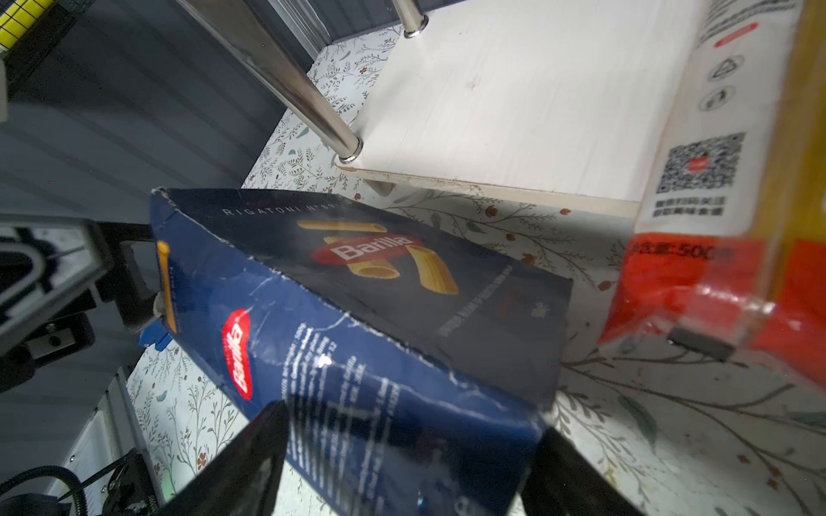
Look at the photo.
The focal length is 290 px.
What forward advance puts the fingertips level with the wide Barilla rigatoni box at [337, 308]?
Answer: 0.2 inches
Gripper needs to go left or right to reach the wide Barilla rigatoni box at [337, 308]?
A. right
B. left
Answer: B
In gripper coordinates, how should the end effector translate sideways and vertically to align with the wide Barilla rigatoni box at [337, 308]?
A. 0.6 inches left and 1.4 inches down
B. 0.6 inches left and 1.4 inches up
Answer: B
